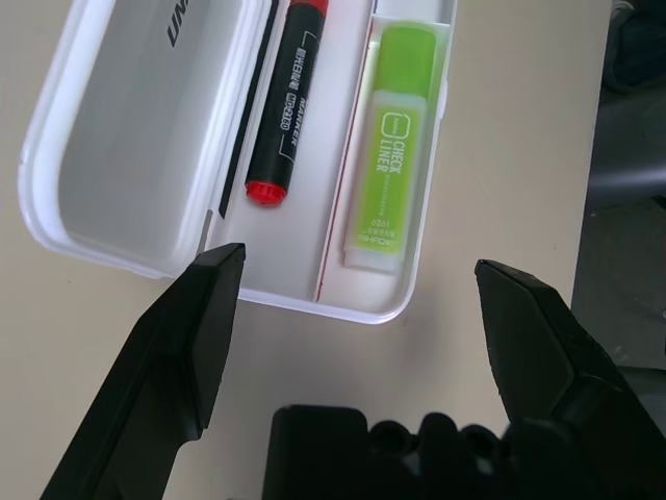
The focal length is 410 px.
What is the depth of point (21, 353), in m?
0.17
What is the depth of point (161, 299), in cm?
8.9
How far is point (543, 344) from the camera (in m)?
0.09
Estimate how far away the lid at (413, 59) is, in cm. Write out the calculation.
Real size ≈ 2.4 cm
Edge pixels: (378, 54), (433, 63)
Size in pixels = √((433 − 378)² + (63 − 54)²) = 56 px
Depth = focal length × real size ÷ size in pixels = 410 × 2.4 ÷ 56 = 17.6 cm
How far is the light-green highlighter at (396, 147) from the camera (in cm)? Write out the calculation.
Real size ≈ 2.4 cm
Edge pixels: (366, 142), (421, 152)
Size in pixels = √((421 − 366)² + (152 − 142)²) = 56 px
Depth = focal length × real size ÷ size in pixels = 410 × 2.4 ÷ 56 = 17.6 cm
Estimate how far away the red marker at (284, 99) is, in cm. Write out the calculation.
Real size ≈ 1.7 cm
Edge pixels: (268, 96), (306, 105)
Size in pixels = √((306 − 268)² + (105 − 96)²) = 39 px
Depth = focal length × real size ÷ size in pixels = 410 × 1.7 ÷ 39 = 17.9 cm
